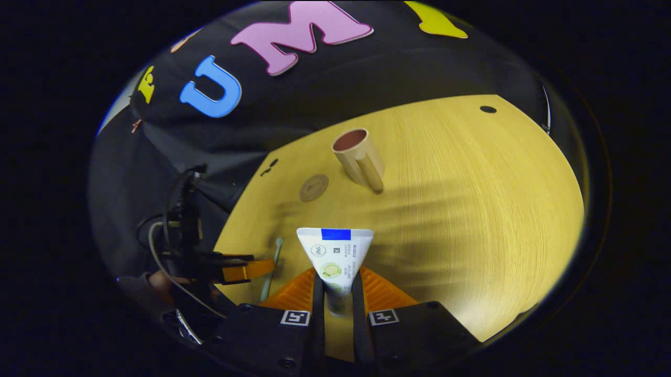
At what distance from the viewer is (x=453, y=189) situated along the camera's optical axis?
216mm

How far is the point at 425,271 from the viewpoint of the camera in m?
0.167

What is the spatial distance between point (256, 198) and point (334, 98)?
486 mm

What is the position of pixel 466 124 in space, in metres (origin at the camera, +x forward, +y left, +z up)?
(0.274, -0.306, 0.181)

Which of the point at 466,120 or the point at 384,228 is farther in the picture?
the point at 466,120

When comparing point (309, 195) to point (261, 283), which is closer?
point (261, 283)

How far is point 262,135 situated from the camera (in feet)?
2.255

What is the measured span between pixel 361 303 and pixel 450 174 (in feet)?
0.852

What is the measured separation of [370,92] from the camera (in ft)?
1.439

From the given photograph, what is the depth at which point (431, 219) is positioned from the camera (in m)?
0.209

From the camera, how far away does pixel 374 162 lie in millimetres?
288

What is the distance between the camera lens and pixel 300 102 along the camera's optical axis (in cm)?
50.3

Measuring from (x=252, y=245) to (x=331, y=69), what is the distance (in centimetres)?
60.7

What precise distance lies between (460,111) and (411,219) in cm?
37.9

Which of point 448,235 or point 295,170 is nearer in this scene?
point 448,235

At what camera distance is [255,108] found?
1.690 ft

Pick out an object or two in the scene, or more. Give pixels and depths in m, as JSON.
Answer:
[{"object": "white toothpaste tube", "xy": [335, 251], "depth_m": 0.104}, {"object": "toothbrush", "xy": [266, 289], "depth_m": 0.260}]

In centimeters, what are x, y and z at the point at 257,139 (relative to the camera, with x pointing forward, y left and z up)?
(70.7, 37.8, 29.3)
